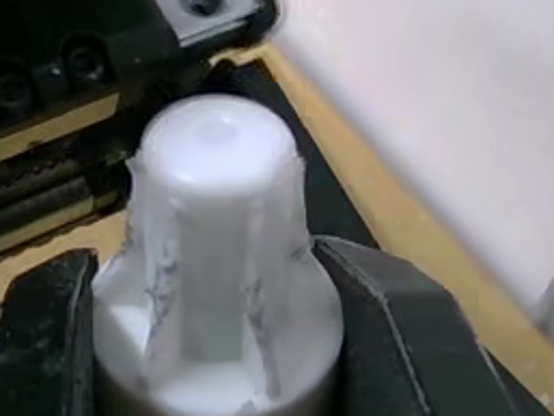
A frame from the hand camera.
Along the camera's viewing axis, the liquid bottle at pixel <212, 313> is 8 cm out.
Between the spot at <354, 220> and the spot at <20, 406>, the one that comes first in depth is the spot at <20, 406>.
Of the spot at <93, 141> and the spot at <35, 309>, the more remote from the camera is the spot at <93, 141>.
